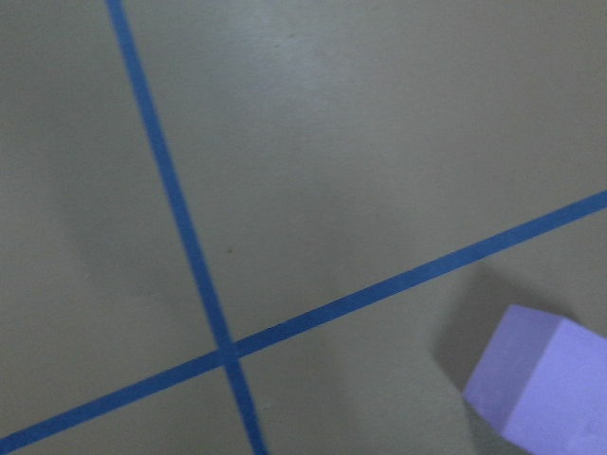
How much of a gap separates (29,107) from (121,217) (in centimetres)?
9.4

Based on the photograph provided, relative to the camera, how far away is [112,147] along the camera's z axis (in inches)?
10.79

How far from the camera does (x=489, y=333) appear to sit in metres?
0.26

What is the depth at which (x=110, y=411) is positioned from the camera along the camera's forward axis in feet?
0.86

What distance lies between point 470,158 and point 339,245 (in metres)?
0.10

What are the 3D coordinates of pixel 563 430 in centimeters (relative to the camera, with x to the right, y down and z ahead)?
(11.5, 9.0, 19.2)

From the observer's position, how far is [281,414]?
261 millimetres

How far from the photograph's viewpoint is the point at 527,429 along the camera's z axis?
193 mm

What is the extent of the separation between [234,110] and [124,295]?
5.22 inches

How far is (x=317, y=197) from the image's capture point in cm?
26.8

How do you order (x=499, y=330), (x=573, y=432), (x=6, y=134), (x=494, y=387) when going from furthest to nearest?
(x=6, y=134), (x=499, y=330), (x=494, y=387), (x=573, y=432)

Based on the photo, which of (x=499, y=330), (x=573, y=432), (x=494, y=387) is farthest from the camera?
(x=499, y=330)

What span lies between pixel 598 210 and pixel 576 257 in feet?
0.10

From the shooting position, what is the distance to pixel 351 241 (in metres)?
0.27

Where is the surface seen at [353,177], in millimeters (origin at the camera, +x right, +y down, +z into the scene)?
(30, -30, 268)

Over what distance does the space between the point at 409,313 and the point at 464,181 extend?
3.40 inches

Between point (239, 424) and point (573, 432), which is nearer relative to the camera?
point (573, 432)

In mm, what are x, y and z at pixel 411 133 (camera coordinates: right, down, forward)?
(66, -57, 268)

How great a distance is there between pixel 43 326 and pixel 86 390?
0.05m

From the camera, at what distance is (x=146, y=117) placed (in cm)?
27.5

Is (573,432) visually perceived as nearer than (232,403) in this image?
Yes

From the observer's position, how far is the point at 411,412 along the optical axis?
0.848ft
